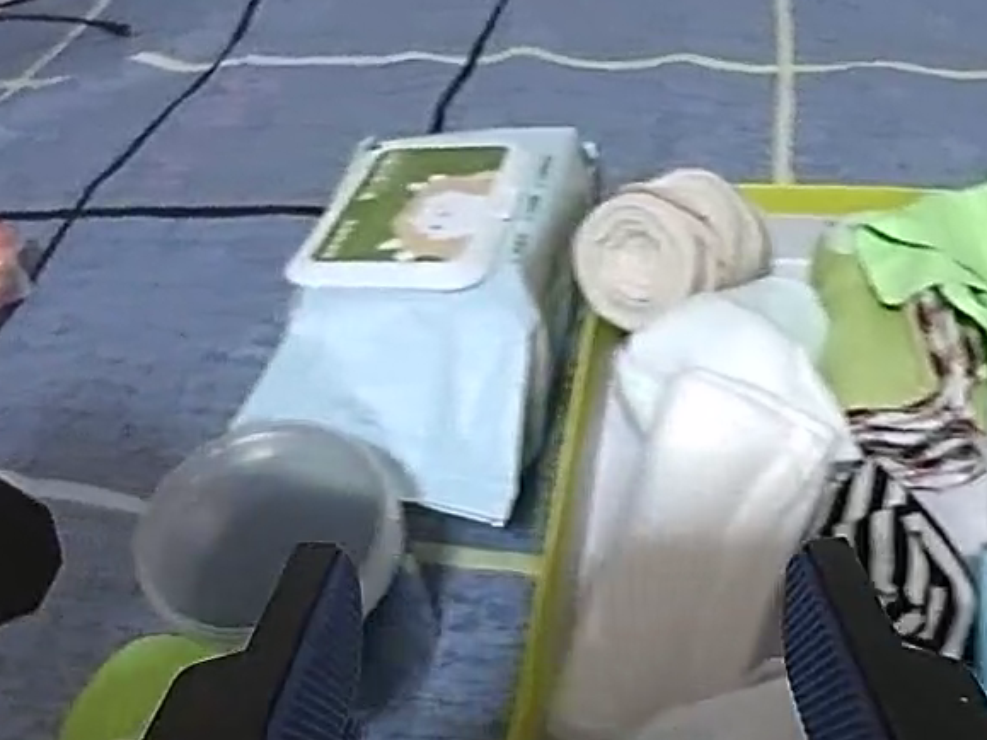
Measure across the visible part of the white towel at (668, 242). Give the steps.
True span ≈ 6.5 cm
Edge pixels: (578, 280), (753, 207)
Span in pixels = √((753 − 578)² + (280 − 207)²) = 190 px
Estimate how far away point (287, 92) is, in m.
0.551
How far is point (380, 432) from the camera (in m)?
0.295
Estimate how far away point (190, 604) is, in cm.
23.8
